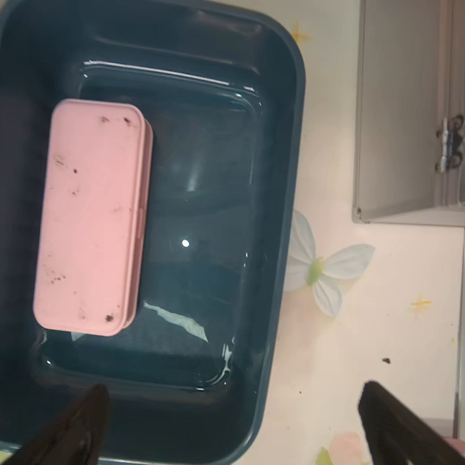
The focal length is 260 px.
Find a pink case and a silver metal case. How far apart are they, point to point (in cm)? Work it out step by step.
Pink case: at (92, 217), depth: about 24.2 cm
Silver metal case: at (432, 108), depth: about 17.3 cm
Offset across the image: about 27.1 cm
Depth offset = 24.2 - 17.3 = 6.9 cm
Distance = sqrt(offset across the image^2 + depth offset^2) = sqrt(27.1^2 + 6.9^2) = 28.0 cm
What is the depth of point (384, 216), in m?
0.234
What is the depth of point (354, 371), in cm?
28.9
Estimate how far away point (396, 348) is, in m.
0.292
